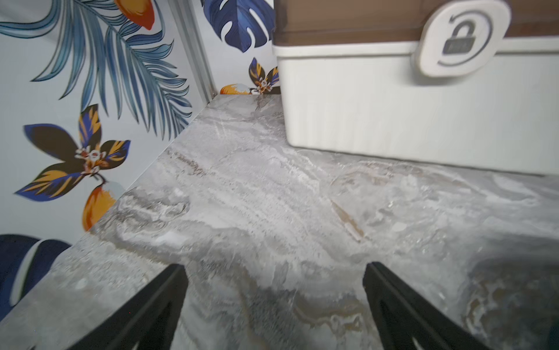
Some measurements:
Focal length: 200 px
How far from the tips of my gripper is the storage box seen at <360, 103>?
1: 0.189 meters
2: 0.278 meters
1: 0.189 meters
